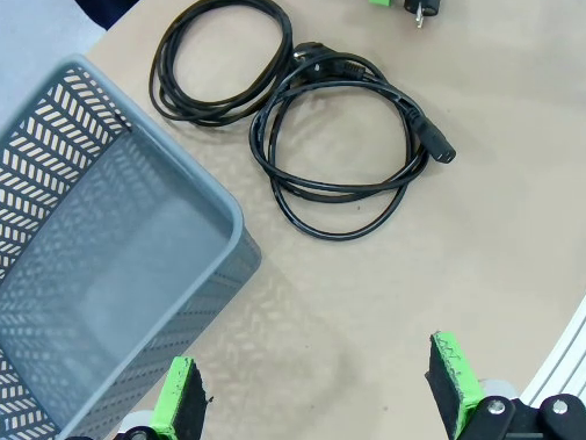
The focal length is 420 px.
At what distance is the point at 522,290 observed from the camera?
1.093 feet

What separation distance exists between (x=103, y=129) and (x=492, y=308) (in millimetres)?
399

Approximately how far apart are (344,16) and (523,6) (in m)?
0.218

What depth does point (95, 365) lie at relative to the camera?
356 millimetres

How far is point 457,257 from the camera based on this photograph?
1.137ft

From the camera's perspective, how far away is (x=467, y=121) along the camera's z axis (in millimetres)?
372

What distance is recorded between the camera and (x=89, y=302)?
0.370m

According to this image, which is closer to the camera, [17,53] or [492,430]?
[492,430]

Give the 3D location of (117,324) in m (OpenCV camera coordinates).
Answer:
(-0.165, 0.097, 0.362)

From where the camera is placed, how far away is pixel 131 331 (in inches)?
14.16

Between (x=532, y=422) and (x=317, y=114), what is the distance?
341 mm

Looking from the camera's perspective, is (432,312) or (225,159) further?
(225,159)

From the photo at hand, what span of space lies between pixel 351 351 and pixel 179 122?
0.890ft

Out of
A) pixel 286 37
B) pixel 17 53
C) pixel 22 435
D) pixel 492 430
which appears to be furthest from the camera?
pixel 17 53

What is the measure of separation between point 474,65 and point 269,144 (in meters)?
0.225

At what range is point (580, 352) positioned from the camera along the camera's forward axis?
436 mm

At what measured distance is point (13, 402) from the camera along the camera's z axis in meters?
0.318

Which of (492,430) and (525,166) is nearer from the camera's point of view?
(492,430)

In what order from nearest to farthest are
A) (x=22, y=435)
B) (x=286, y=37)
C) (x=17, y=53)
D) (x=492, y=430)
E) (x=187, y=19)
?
(x=492, y=430) < (x=22, y=435) < (x=286, y=37) < (x=187, y=19) < (x=17, y=53)

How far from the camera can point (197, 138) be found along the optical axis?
397mm

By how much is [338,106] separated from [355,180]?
0.076 metres

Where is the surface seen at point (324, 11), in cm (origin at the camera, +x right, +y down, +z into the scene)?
(3.2, -22.5, 41.5)

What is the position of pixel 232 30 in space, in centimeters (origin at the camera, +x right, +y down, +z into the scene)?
(-6.7, -20.4, 42.1)
